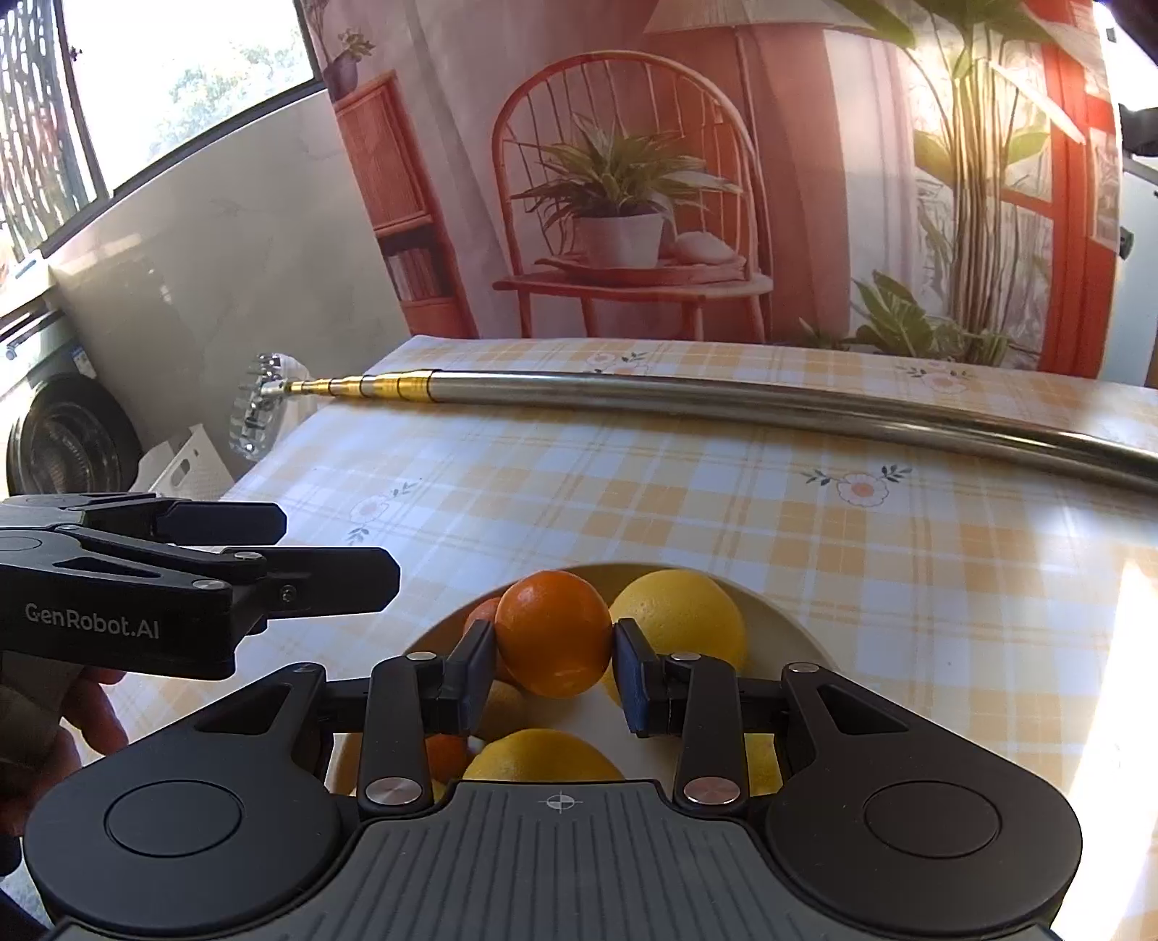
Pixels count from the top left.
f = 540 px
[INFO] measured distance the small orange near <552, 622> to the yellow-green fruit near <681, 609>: 65 mm
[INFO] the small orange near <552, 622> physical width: 30 mm
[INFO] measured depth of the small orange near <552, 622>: 131 mm
